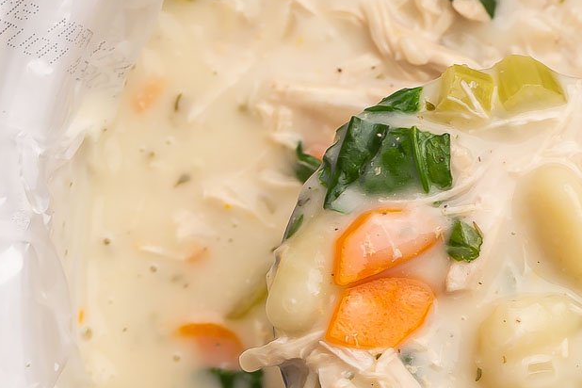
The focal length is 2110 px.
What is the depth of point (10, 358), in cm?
40.5
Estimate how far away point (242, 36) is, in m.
0.447
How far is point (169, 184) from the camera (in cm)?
44.2
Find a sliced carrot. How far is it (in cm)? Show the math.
Pixel: (383, 242)
Endpoints: (334, 267), (434, 217)
Size in the image = √((434 − 334)² + (267 − 217)²) = 112 px
True size ≈ 2.1 cm
Depth = focal length × true size ÷ size in the image = 2110 × 2.1 ÷ 112 = 39.6 cm
